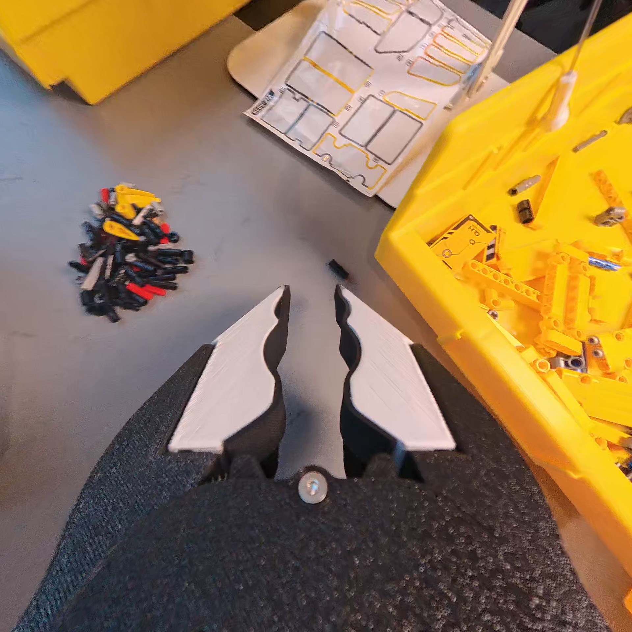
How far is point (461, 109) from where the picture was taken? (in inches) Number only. 8.7
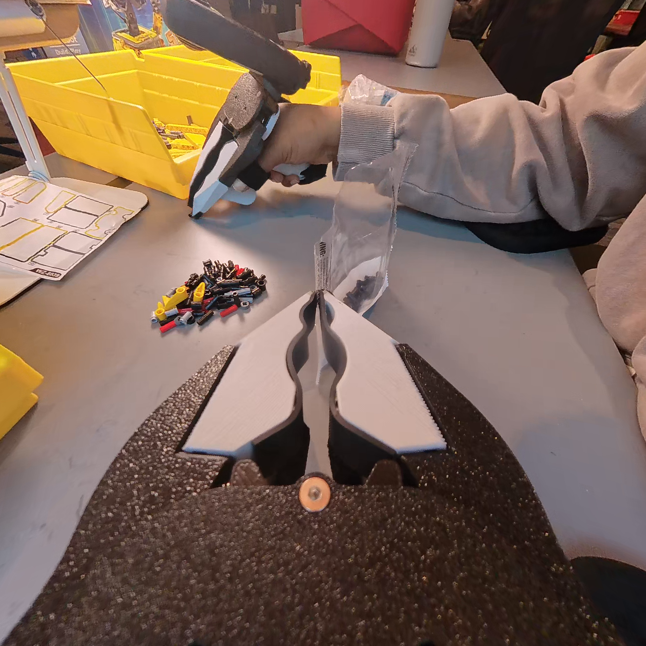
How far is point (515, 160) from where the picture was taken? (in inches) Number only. 11.5
